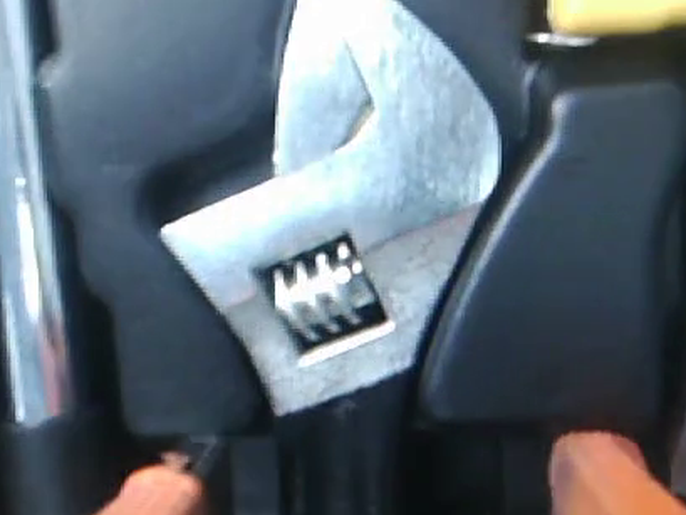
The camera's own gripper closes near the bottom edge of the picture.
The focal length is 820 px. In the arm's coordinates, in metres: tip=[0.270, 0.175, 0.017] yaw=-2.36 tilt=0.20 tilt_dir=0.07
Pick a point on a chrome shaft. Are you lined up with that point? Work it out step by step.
Chrome shaft: at (7, 242)
Going straight down, the gripper lands at: (396, 495)
Gap right in the picture: about -0.057 m
Gap up in the picture: about 0.034 m
Picture right, in the arm's axes = (cos(yaw), sin(yaw)) = (cos(-2.36), sin(-2.36)) = (-0.710, -0.704)
Picture up, in the arm's axes = (-sin(yaw), cos(yaw)) = (0.704, -0.710)
Move = gap right * picture right + gap up * picture up = -0.057 * (-0.710, -0.704) + 0.034 * (0.704, -0.710) = (0.064, 0.016) m
New position = tip + move = (0.270, 0.175) + (0.064, 0.016) = (0.334, 0.191) m
Distance to move = sqrt(0.064^2 + 0.016^2) = 0.066 m
Lined up (within 0.02 m)? 0.066 >= 0.02, so no
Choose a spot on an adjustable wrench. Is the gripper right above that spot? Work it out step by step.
Adjustable wrench: at (344, 267)
Going straight down, the gripper lands at: (396, 495)
Gap right in the picture: about -0.008 m
Gap up in the picture: about 0.035 m
Picture right, in the arm's axes = (cos(yaw), sin(yaw)) = (cos(-2.36), sin(-2.36)) = (-0.710, -0.704)
Picture up, in the arm's axes = (-sin(yaw), cos(yaw)) = (0.704, -0.710)
Move = gap right * picture right + gap up * picture up = -0.008 * (-0.710, -0.704) + 0.035 * (0.704, -0.710) = (0.030, -0.019) m
New position = tip + move = (0.270, 0.175) + (0.030, -0.019) = (0.300, 0.156) m
Distance to move = sqrt(0.030^2 + (-0.019)^2) = 0.036 m
Lined up (within 0.02 m)? 0.036 >= 0.02, so no
